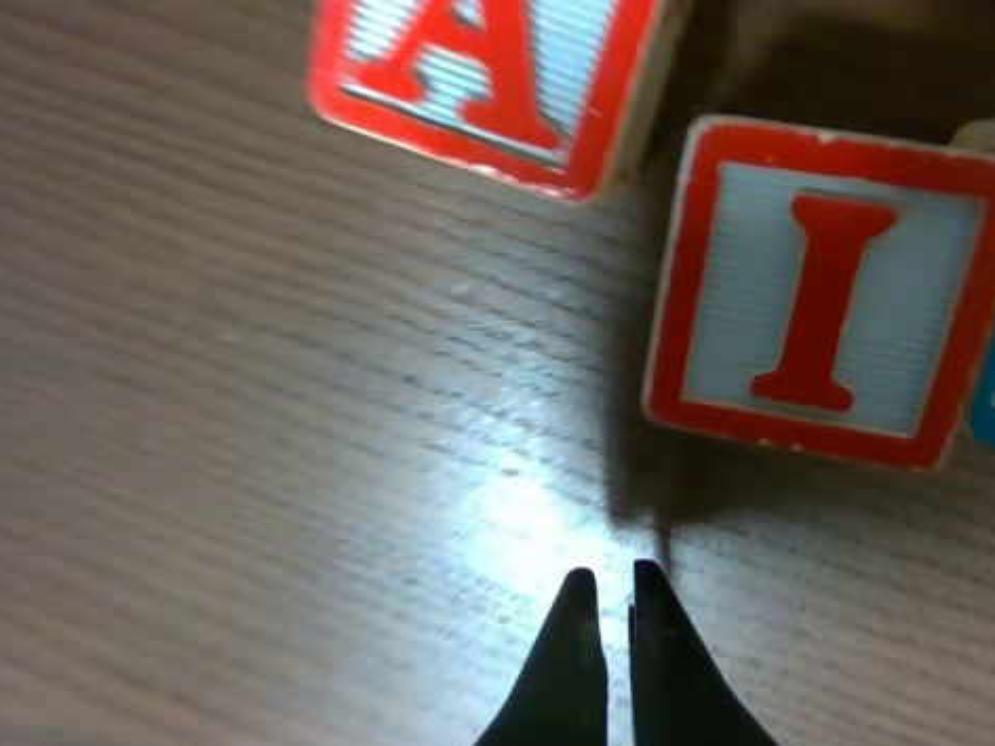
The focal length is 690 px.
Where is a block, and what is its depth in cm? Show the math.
Pixel: (840, 264)
Opposite edges: (664, 265), (993, 318)
Size in the image = sqrt((993 - 664)^2 + (318 - 265)^2) = 333 px
Actual size: about 3.0 cm
Distance = focal length * actual size / size in the image = 690 * 3.0 / 333 = 6.2 cm
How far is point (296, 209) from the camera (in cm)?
10.0
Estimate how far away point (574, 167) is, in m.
0.062
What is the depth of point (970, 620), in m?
0.103
